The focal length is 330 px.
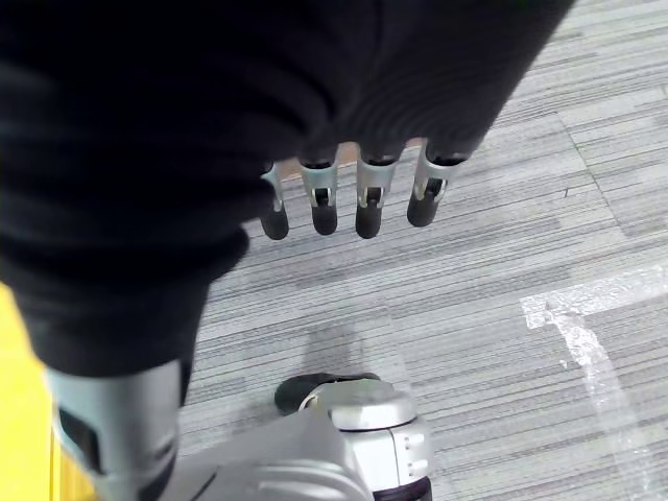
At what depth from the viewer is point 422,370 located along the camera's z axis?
0.55 m

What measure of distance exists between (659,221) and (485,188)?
306 mm

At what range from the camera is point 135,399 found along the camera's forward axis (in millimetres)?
63

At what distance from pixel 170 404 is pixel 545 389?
62.3cm

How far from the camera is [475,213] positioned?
640 millimetres

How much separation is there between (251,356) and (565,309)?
0.54 meters

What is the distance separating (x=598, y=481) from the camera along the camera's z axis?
47.6 cm

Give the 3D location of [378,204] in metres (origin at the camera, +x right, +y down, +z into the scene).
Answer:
(0.034, -0.035, 0.185)

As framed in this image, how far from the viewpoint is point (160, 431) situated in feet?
0.23

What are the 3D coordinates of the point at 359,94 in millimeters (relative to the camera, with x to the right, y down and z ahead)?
(9, -38, 73)

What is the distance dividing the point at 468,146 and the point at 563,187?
2.262ft

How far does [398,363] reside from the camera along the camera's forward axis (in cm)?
56.1

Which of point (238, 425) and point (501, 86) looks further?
point (238, 425)

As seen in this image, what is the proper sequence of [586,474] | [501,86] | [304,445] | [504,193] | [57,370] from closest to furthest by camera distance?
[57,370]
[501,86]
[304,445]
[586,474]
[504,193]

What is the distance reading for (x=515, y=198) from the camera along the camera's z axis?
2.109 ft

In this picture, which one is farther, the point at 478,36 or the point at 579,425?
the point at 579,425

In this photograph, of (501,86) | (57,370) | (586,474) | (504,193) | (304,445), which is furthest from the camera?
(504,193)

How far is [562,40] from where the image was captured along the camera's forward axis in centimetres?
74.7

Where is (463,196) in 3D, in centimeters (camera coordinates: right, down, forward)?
(28.8, -13.7, 65.3)

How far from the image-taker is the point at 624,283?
0.57 metres

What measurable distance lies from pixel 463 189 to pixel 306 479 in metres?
0.64

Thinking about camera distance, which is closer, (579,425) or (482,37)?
(482,37)

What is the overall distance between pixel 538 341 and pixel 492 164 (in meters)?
0.35
